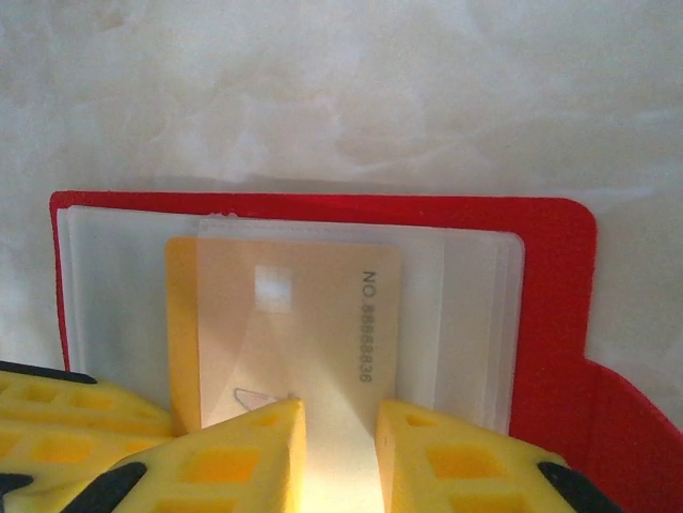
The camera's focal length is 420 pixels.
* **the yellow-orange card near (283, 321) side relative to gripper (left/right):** left
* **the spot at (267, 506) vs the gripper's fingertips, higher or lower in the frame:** lower
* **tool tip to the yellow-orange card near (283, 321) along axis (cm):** 1.0
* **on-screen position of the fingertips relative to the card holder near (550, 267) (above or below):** below
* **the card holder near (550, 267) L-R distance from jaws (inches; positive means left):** -1.5
